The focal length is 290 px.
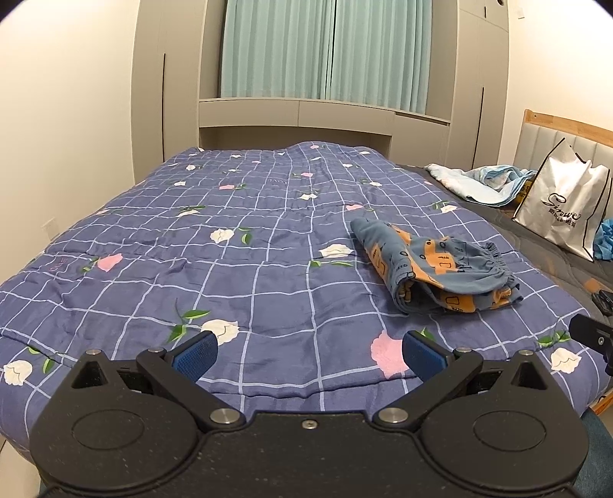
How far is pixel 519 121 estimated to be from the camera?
1592 mm

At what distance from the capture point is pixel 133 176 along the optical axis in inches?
70.38

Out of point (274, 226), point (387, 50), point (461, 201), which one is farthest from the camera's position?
point (387, 50)

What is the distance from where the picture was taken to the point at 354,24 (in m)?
1.739

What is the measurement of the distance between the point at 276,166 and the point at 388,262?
828 millimetres

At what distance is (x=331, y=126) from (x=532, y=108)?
157.6 centimetres

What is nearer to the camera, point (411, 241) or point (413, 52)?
point (411, 241)

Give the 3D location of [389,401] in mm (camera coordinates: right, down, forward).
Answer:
(59, 103, 194)

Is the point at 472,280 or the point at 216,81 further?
the point at 216,81

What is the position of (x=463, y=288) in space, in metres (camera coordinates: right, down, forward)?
(0.165, 0.026, 0.278)

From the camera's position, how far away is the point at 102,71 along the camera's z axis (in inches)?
42.89

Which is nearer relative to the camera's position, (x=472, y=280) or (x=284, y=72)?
(x=472, y=280)

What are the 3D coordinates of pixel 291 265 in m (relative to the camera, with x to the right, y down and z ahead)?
(-0.026, 0.001, 0.388)

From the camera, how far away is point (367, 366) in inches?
8.70

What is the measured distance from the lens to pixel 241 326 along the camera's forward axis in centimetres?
28.1

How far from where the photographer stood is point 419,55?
1.879 meters

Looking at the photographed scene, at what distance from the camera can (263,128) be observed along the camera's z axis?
1.883 meters

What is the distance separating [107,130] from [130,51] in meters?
0.655

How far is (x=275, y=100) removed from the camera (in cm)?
167.9

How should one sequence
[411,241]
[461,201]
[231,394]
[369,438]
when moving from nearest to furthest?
[369,438] < [231,394] < [411,241] < [461,201]

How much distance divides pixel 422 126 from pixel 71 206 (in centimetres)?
232.4

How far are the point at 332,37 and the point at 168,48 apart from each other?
1.298m

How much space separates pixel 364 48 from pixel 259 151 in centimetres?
149.8
